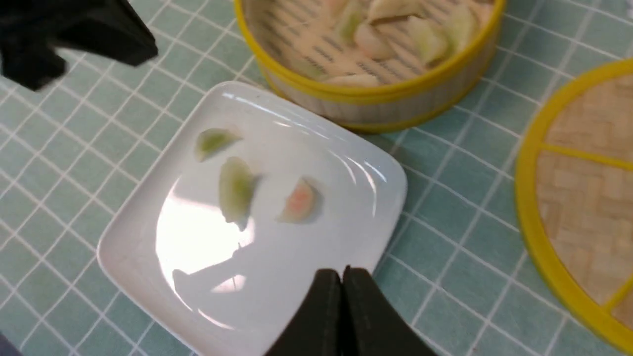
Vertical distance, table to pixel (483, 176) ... 0 mm.
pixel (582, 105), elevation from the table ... 17 mm.
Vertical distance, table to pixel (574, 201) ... 21 mm.
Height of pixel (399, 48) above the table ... 30 mm.
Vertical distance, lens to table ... 397 mm.
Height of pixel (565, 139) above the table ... 19 mm.
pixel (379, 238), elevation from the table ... 18 mm.
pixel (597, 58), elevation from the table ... 0 mm.
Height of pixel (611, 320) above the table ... 17 mm.
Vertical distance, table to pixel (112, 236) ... 18 mm.
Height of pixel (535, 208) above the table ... 18 mm.
